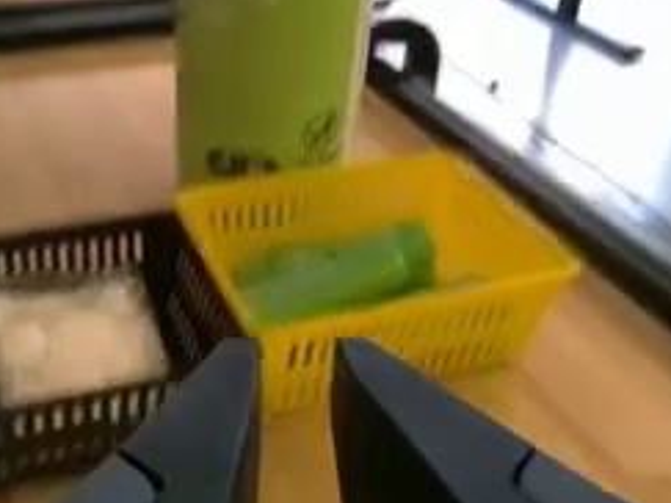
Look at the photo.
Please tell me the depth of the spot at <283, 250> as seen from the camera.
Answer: 43.7 centimetres
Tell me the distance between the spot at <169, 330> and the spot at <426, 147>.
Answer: 27.1 centimetres
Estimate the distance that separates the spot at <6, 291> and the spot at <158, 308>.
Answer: 7.0 centimetres
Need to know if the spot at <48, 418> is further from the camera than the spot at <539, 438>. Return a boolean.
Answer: False
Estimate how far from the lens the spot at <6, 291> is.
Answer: 37.2 centimetres
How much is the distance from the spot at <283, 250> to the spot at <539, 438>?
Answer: 14.3 centimetres
